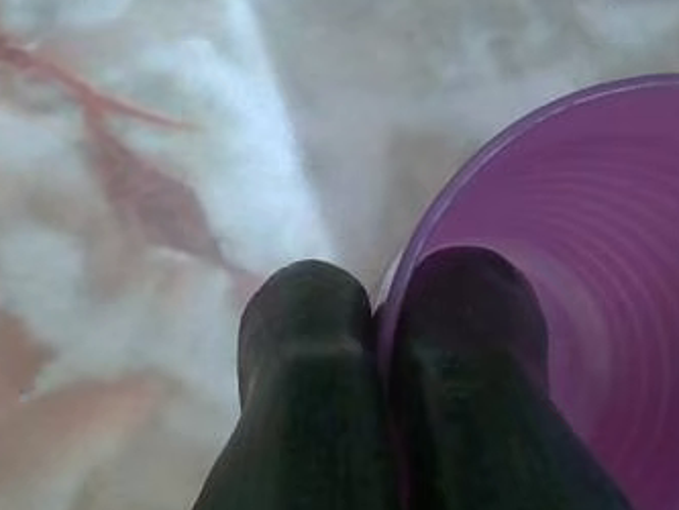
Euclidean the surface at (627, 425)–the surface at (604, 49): 107 millimeters.
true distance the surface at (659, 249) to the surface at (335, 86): 97 millimeters.
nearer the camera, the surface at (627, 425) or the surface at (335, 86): The surface at (627, 425).
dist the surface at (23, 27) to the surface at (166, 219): 62 millimeters.
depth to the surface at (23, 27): 199 millimeters.
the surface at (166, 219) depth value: 186 millimeters.
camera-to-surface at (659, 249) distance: 130 millimeters.
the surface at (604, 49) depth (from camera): 212 millimeters.
